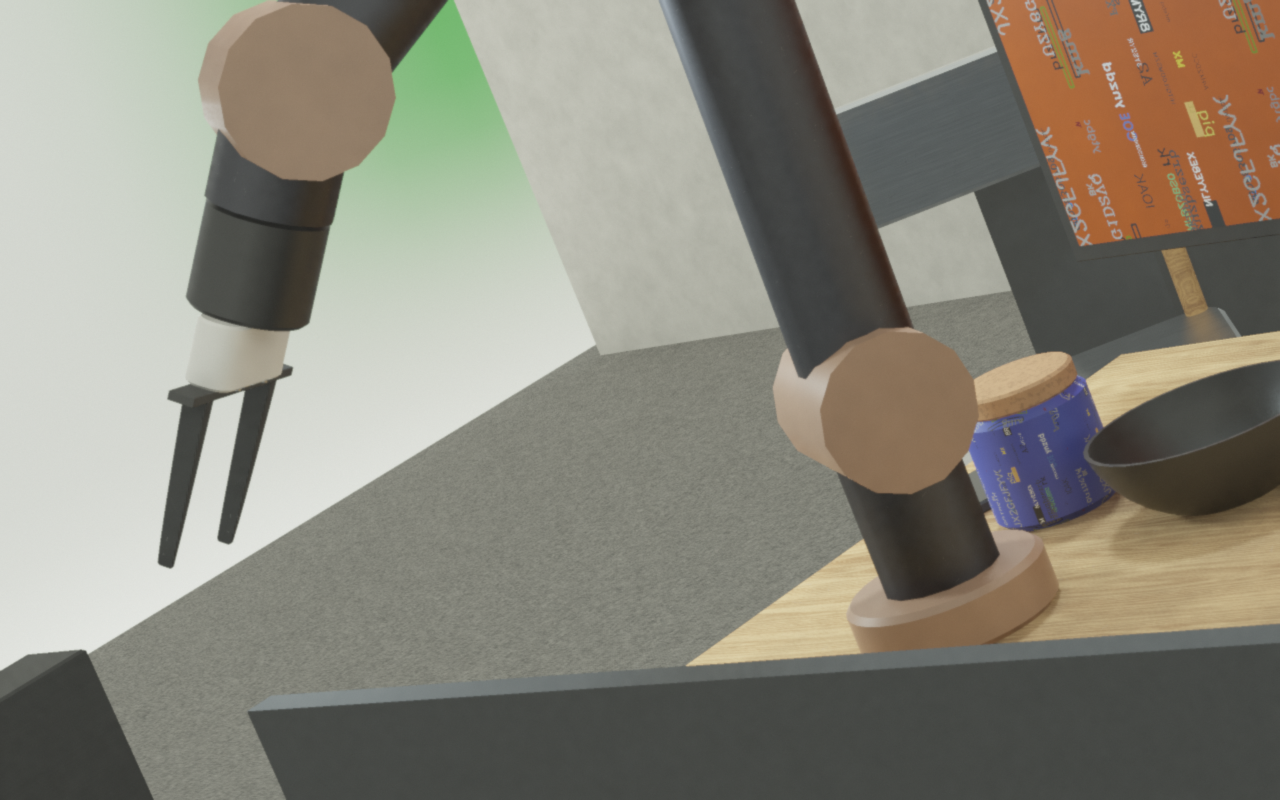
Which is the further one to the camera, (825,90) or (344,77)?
(825,90)

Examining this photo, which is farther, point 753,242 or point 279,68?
point 753,242

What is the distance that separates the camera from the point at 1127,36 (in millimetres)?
2405

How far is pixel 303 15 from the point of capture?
6.387ft

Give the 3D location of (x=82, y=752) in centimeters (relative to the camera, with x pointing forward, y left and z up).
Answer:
(483.7, 75.8, -47.9)

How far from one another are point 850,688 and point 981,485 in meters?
0.708

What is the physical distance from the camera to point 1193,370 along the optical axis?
99.48 inches

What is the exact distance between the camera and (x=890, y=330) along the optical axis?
2098 millimetres

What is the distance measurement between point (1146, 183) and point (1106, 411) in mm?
170

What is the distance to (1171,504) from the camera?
2.177m

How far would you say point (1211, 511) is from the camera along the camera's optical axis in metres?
2.186

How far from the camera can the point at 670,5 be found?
207.9cm

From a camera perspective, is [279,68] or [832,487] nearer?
[279,68]

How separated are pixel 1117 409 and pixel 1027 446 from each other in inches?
9.56

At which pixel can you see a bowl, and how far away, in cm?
[1190,428], 228.1 cm

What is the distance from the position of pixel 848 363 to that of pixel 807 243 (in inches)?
2.94

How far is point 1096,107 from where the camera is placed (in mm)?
2456

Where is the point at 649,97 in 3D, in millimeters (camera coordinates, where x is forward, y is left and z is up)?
(7418, -20, 630)
